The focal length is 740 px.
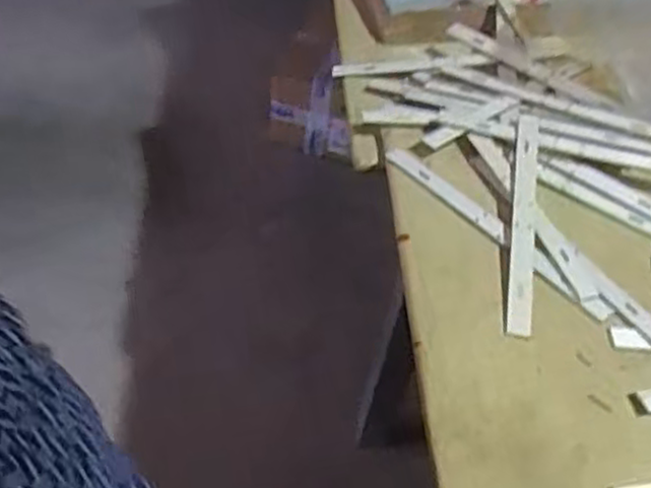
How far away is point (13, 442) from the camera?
33.8 centimetres

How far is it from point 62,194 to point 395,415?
82.7cm

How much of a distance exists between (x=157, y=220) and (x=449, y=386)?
1.068 m

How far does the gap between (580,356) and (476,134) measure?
19.3 centimetres

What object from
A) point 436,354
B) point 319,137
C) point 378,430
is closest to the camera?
point 436,354

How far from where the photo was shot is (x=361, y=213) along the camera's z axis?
1.361 metres

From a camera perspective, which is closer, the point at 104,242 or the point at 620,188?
the point at 620,188

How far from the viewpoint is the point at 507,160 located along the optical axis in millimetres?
562

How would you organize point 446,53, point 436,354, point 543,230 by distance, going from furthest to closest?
point 446,53 → point 543,230 → point 436,354

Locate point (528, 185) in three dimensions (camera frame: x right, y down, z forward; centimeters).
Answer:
(14.7, -4.2, 54.8)

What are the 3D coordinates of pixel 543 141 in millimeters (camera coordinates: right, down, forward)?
(165, -77, 574)

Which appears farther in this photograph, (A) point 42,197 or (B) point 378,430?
(A) point 42,197

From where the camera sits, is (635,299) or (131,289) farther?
(131,289)

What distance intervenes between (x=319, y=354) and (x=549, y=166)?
0.774 meters

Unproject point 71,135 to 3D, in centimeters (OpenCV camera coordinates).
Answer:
(-54.4, -23.3, 157.3)

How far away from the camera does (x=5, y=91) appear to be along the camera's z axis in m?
1.619

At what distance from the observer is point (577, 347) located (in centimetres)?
46.7

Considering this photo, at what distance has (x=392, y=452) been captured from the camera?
1160mm

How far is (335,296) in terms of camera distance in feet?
4.340

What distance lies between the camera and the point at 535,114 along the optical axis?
59.2 cm

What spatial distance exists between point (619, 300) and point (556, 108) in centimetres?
18.0

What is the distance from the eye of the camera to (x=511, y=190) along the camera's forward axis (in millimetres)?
546

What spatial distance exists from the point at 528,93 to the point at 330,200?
31.17 inches
